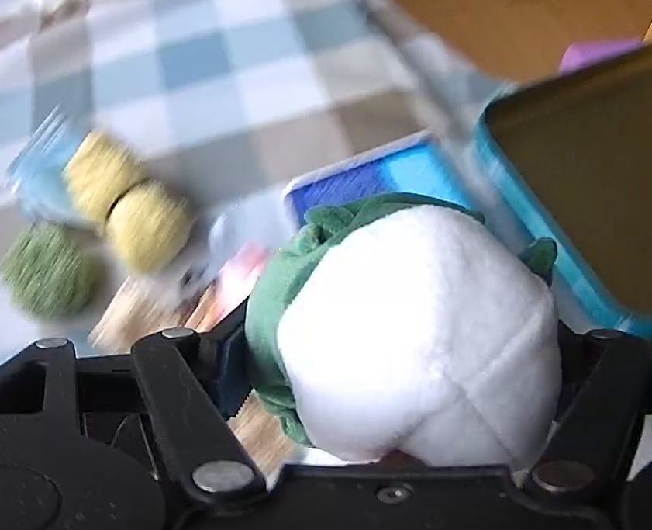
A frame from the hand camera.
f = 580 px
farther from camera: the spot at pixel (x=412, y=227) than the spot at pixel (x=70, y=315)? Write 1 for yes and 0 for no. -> 0
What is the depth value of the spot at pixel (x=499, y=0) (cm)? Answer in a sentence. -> The camera is 105 cm from the spot at pixel (x=499, y=0).
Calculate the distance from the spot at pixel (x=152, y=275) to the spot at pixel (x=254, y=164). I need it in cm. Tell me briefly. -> Straight line: 11 cm.
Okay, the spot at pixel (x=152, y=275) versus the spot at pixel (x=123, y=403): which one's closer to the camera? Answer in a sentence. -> That's the spot at pixel (x=123, y=403).
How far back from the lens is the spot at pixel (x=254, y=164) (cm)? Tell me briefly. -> 41 cm from the camera.
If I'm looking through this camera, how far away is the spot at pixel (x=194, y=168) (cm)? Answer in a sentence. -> The spot at pixel (x=194, y=168) sits about 41 cm away.
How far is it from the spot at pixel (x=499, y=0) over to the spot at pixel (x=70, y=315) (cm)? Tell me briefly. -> Estimated: 104 cm.
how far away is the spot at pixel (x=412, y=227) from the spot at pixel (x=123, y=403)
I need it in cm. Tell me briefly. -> Around 6 cm.
